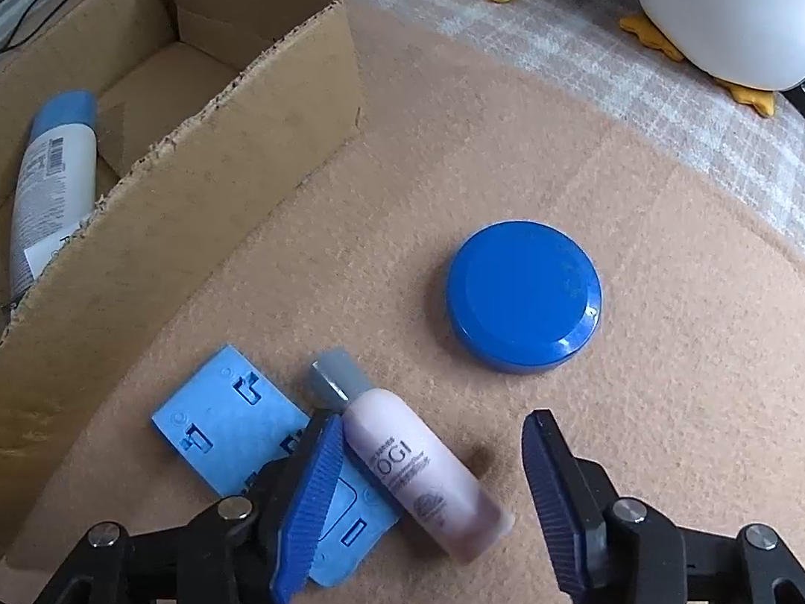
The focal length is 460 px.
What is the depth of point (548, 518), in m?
0.09
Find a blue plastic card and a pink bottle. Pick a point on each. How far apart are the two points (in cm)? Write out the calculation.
Blue plastic card: pixel (226, 418), depth ≈ 12.7 cm
Pink bottle: pixel (417, 467), depth ≈ 11.5 cm
Difference across the image ≈ 5.9 cm
Depth difference = 12.7 − 11.5 = 1.2 cm
Straight-line distance = √(difference across the image² + depth difference²) = √(5.9² + 1.2²) = 6.0 cm
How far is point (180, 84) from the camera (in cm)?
19.3
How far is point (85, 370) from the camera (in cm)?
11.5
